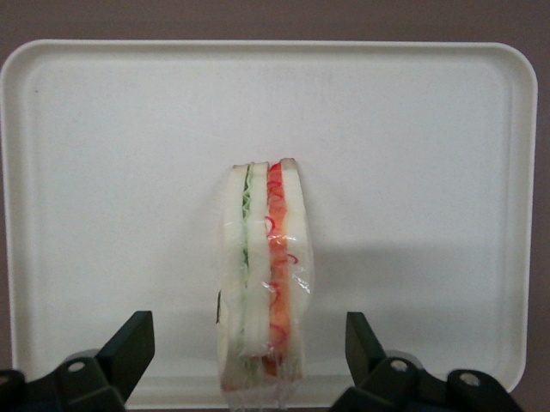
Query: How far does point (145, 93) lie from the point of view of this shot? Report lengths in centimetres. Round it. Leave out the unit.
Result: 24
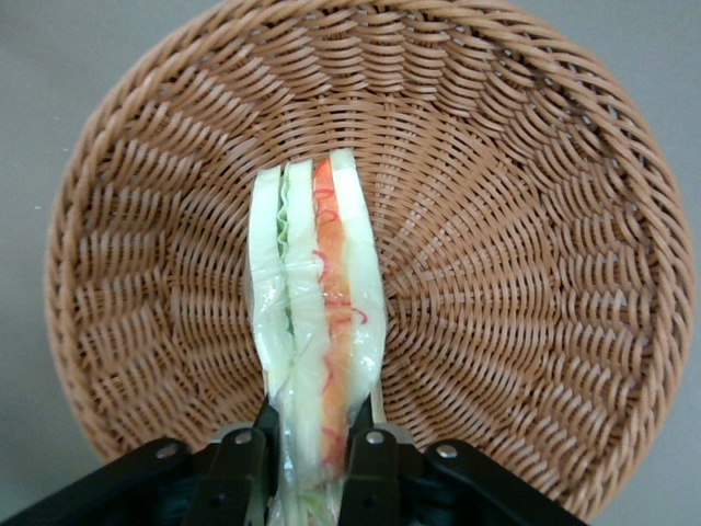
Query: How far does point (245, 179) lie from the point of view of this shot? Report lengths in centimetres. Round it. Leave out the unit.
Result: 23
